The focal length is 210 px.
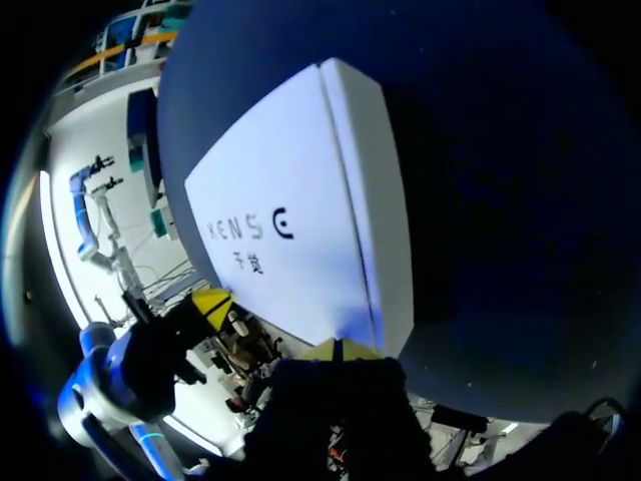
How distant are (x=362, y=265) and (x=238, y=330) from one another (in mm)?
2384

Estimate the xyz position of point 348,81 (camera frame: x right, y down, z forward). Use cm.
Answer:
(0.4, -5.7, 5.1)

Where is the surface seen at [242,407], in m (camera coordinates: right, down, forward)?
(-1.064, 1.743, 1.797)

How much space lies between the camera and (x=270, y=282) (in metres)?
0.120

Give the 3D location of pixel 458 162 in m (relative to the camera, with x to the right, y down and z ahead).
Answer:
(0.052, -0.039, 0.070)

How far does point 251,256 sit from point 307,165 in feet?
0.245

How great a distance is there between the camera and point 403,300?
9.6cm

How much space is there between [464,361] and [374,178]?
12.6 centimetres

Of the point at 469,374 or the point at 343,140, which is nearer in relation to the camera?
the point at 343,140

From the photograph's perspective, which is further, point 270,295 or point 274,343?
point 274,343

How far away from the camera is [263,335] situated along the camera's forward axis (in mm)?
2754

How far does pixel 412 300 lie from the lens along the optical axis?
109mm

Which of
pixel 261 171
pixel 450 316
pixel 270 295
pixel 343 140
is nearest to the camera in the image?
pixel 343 140

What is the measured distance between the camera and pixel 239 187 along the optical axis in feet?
0.312

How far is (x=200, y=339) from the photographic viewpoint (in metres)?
0.172

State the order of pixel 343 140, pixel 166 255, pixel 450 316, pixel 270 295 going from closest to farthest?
pixel 343 140
pixel 450 316
pixel 270 295
pixel 166 255

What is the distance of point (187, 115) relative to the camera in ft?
0.682

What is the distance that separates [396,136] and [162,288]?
2186mm

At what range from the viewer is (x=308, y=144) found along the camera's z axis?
61 mm

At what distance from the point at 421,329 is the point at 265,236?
0.107 m

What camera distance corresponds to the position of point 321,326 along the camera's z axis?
0.108 metres

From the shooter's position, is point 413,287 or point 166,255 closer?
point 413,287

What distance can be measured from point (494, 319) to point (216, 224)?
188 mm
